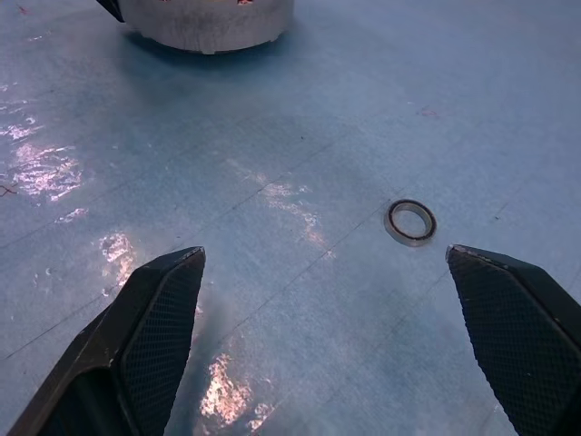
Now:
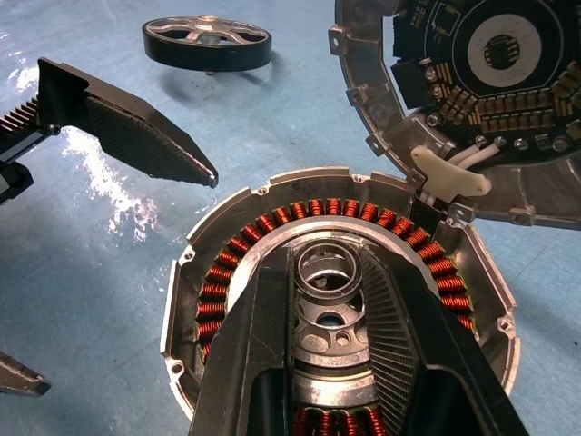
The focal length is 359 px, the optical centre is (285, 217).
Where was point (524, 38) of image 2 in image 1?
out of view
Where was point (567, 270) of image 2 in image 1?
[316, 102]
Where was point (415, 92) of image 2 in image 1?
out of view
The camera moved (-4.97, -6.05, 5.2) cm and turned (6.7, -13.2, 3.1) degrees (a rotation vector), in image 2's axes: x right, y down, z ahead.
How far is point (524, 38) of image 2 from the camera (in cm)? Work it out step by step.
In image 1: out of view, so can't triangulate
Depth by eye ≈ 7.6 cm
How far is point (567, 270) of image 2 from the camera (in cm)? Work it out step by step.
In image 1: (316, 102)
Lens distortion: too large to triangulate
Depth by eye ≈ 13.3 cm
